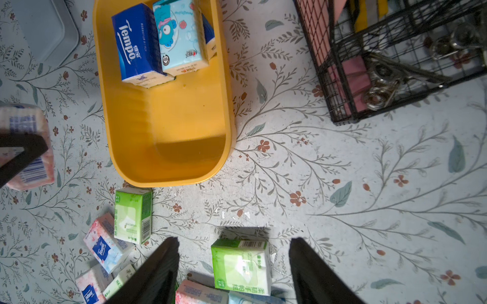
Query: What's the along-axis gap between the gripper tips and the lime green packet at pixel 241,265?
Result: 0.069 meters along the approach axis.
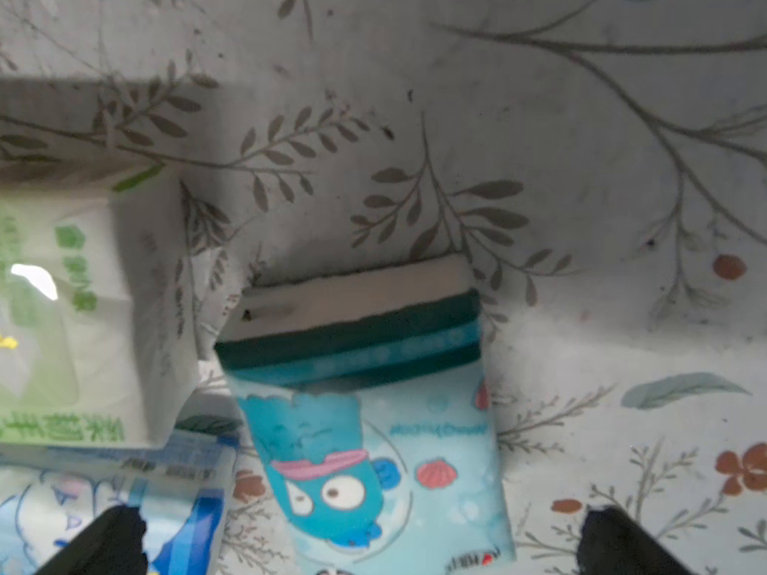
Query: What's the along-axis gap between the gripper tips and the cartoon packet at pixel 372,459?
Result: 0.013 meters along the approach axis.
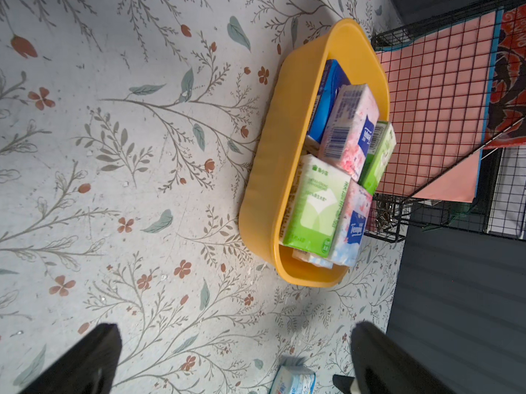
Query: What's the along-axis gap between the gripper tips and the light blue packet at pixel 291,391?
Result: 0.117 meters along the approach axis.
